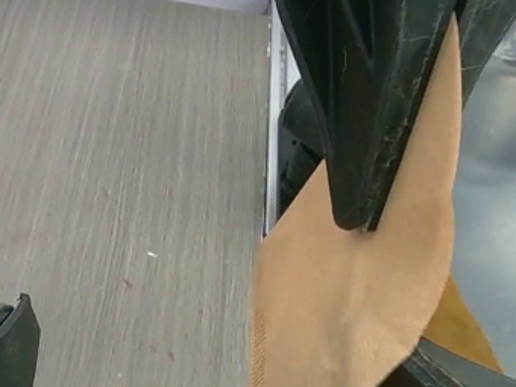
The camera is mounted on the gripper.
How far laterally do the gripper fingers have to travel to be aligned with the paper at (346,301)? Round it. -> Right: 0.04 m.
